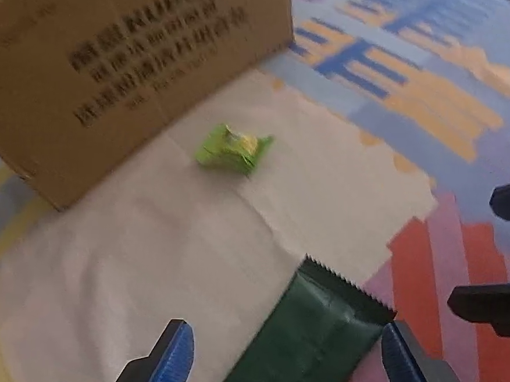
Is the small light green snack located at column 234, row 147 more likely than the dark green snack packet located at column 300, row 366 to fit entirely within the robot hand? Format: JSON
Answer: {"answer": "yes"}
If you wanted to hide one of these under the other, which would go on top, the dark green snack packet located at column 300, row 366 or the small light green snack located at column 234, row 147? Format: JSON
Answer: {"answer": "the dark green snack packet"}
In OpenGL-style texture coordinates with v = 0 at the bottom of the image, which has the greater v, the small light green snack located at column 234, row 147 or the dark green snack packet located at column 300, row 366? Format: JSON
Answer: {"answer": "the small light green snack"}
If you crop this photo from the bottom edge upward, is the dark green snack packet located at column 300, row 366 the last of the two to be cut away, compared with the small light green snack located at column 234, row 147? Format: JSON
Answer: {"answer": "no"}
